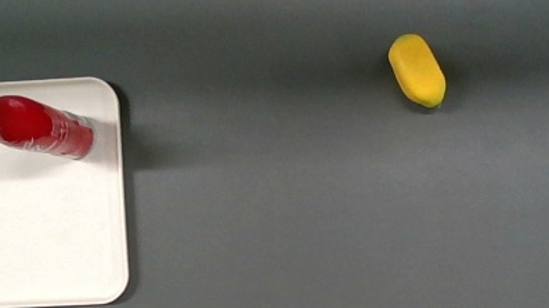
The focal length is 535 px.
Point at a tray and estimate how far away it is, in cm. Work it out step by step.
Pixel: (3, 239)
Opposite edges: (1, 82), (12, 307)
Apparent size = √((12 − 1)² + (307 − 82)²) = 225 px
Physical size ≈ 26.9 cm
Distance from the camera = focal length × physical size ÷ apparent size = 535 × 26.9 ÷ 225 = 64.0 cm
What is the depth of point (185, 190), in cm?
62.9
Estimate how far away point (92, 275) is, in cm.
63.1
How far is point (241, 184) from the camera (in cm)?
62.8
